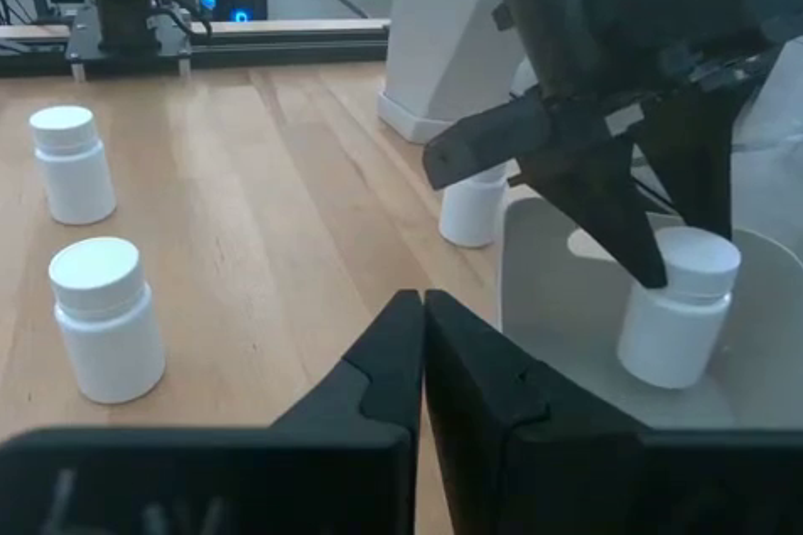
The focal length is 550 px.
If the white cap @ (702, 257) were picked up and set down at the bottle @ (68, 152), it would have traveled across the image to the left.
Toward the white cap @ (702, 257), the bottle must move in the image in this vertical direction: down.
